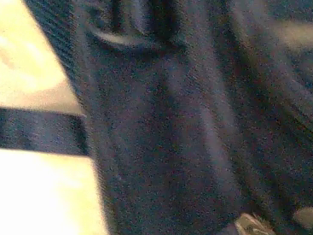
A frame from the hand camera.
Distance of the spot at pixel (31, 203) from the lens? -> 0.194 m
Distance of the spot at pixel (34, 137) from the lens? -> 0.201 m
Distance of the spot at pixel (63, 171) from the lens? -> 0.201 m
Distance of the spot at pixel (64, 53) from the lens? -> 0.206 m
